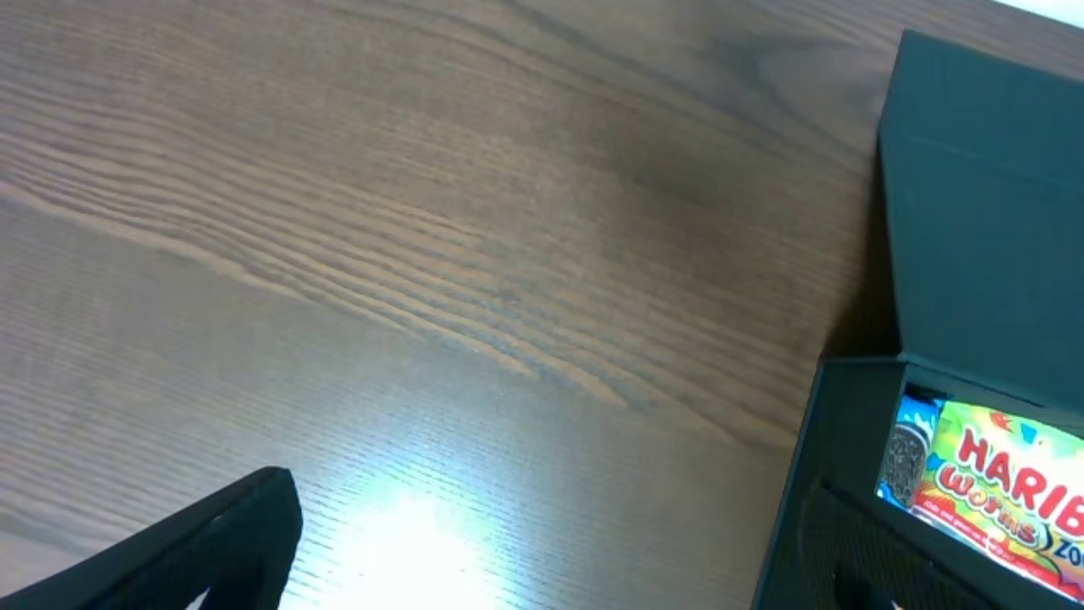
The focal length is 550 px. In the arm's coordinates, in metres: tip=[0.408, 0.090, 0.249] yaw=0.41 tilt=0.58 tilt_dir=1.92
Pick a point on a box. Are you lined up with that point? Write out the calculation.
Box: pixel (979, 134)
Going straight down, the gripper lands at: (528, 409)
Offset right in the image: about 0.311 m
Offset up in the image: about 0.188 m
Image right, in the arm's axes = (cos(yaw), sin(yaw)) = (cos(0.41), sin(0.41)) = (0.917, 0.399)
Image up, in the arm's axes = (-sin(yaw), cos(yaw)) = (-0.399, 0.917)
Move = offset right * image right + offset up * image up = 0.311 * (0.917, 0.399) + 0.188 * (-0.399, 0.917) = (0.210, 0.296) m
Goal = tip + move = (0.408, 0.090) + (0.210, 0.296) = (0.618, 0.386) m
Distance to move = sqrt(0.210^2 + 0.296^2) = 0.363 m
Lined up (within 0.02 m)? 0.363 >= 0.02, so no
